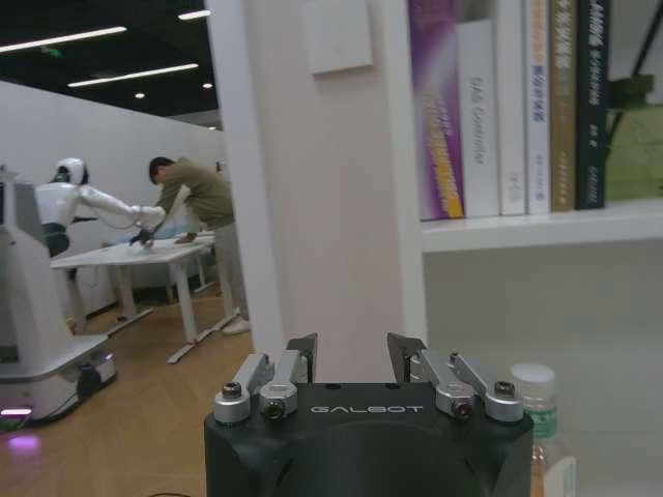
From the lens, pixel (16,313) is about 2.04 m away.
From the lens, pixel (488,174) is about 0.37 m away.
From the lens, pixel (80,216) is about 2.77 m away.
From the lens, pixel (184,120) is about 5.81 m away.
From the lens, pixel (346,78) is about 0.56 m away.
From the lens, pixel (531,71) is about 0.34 m away.
